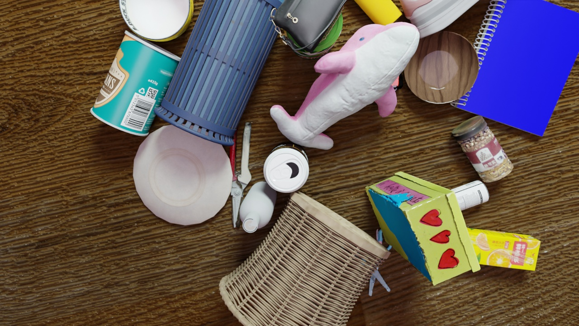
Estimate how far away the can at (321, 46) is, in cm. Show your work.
Opposite edges: (283, 41), (343, 18)
Actual span ≈ 10.1 cm
Apparent span = √((343 − 283)² + (41 − 18)²) = 64 px
Focal length ≈ 420 px
Distance = focal length × actual span ÷ apparent span = 420 × 10.1 ÷ 64 = 66.3 cm
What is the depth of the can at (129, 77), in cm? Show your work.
Opposite edges: (153, 44), (116, 128)
Actual span ≈ 15.6 cm
Apparent span = √((153 − 116)² + (128 − 44)²) = 92 px
Distance = focal length × actual span ÷ apparent span = 420 × 15.6 ÷ 92 = 71.2 cm
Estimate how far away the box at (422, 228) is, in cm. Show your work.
Opposite edges: (399, 171), (443, 282)
Actual span ≈ 18.8 cm
Apparent span = √((443 − 399)² + (282 − 171)²) = 119 px
Distance = focal length × actual span ÷ apparent span = 420 × 18.8 ÷ 119 = 66.4 cm
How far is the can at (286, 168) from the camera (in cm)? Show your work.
Opposite edges: (286, 143), (286, 193)
Actual span ≈ 8.3 cm
Apparent span = 193 − 143 = 50 px
Distance = focal length × actual span ÷ apparent span = 420 × 8.3 ÷ 50 = 69.7 cm
